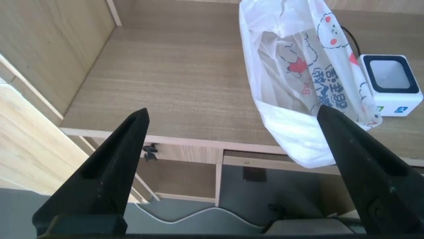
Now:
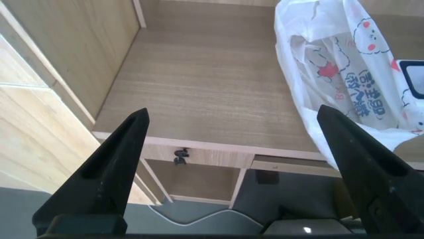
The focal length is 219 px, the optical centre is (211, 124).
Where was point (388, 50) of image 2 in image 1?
[347, 44]
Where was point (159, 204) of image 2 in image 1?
[146, 202]
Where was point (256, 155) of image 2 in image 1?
[224, 150]
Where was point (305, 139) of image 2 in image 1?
[266, 133]
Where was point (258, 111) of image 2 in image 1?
[224, 106]
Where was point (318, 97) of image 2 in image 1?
[284, 92]
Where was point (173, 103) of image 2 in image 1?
[142, 99]
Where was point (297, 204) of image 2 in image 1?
[284, 202]
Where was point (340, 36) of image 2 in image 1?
[309, 31]
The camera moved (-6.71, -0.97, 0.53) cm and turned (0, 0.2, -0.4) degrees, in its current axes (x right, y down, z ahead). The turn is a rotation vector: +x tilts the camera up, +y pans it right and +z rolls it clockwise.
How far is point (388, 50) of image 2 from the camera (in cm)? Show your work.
Match in image 1: (347, 44)
Lens distortion: small
Without the rotation = (347, 44) rotated by (0, -0.2, 0.4) degrees = (346, 45)
Shift in x = 346 − 388 = -42 px
Pixels from centre = 346 − 211 = 135 px
Depth = (focal length × move right − pixels from centre × move ahead) ÷ shift = (219 × (-6.71) − 135 × 0.53) ÷ (-42) = (-1469.49 − 71.55) ÷ (-42) = -1541.04 ÷ (-42) = 36.7 cm
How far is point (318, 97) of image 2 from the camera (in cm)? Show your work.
Match in image 1: (284, 92)
Lens distortion: small
Without the rotation = (284, 92) rotated by (0, -0.2, 0.4) degrees = (283, 93)
Shift in x = 283 − 318 = -35 px
Pixels from centre = 283 − 211 = 72 px
Depth = (focal length × move right − pixels from centre × move ahead) ÷ shift = (219 × (-6.71) − 72 × 0.53) ÷ (-35) = (-1469.49 − 38.16) ÷ (-35) = -1507.65 ÷ (-35) = 43.1 cm
